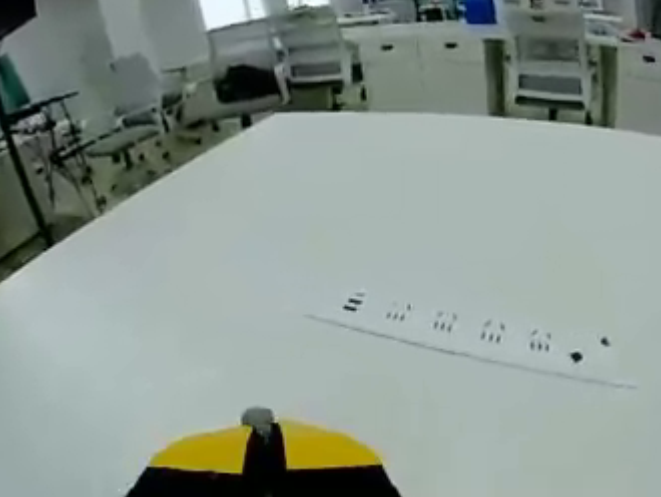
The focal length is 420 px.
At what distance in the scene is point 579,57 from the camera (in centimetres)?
188.8

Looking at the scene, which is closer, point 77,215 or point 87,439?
point 87,439

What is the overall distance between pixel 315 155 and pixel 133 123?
2.732 metres

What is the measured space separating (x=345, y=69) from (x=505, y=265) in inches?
97.15

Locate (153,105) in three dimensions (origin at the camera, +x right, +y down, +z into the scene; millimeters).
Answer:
(-1362, -1137, 2989)

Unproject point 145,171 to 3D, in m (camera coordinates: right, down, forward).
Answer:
(-1.472, -0.624, 3.135)

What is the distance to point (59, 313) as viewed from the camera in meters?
0.417

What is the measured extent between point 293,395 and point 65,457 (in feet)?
0.618

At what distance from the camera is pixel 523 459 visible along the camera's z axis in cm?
22.8

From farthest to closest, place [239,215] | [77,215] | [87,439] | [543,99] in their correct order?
1. [77,215]
2. [543,99]
3. [239,215]
4. [87,439]

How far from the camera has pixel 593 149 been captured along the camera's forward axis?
0.605 metres

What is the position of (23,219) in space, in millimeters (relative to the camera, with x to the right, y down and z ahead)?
(-2223, -205, 2504)

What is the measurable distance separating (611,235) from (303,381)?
1.227 feet

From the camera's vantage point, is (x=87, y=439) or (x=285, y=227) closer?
(x=87, y=439)

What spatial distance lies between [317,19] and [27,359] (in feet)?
8.828

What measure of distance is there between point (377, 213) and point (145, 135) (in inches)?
104.82

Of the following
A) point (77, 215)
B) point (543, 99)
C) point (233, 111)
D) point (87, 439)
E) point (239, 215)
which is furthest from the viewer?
point (77, 215)

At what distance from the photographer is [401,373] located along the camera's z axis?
1.013 ft

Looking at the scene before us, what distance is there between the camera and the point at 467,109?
2370 millimetres

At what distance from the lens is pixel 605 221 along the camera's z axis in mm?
430

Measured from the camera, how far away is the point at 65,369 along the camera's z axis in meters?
0.338

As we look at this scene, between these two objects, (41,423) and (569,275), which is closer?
(41,423)

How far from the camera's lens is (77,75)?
3.850 metres
